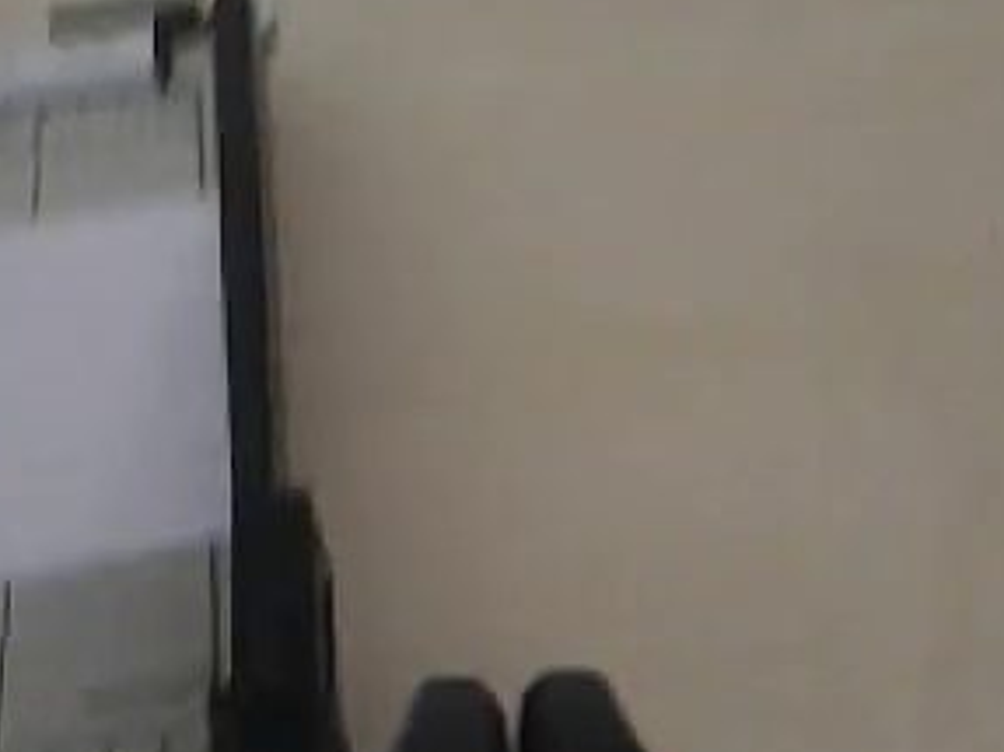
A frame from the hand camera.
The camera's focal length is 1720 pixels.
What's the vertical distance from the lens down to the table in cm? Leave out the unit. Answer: 30.3
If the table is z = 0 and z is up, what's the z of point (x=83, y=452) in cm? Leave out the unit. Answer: 3.7
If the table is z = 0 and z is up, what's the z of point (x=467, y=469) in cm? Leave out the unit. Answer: 0.0
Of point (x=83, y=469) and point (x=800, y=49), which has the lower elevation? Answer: point (x=800, y=49)
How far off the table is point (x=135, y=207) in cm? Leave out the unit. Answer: 3.6
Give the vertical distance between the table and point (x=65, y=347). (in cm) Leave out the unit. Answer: 3.6
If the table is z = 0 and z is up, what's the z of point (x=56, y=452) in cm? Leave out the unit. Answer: 3.7
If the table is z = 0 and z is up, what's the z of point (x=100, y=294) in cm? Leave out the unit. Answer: 3.6
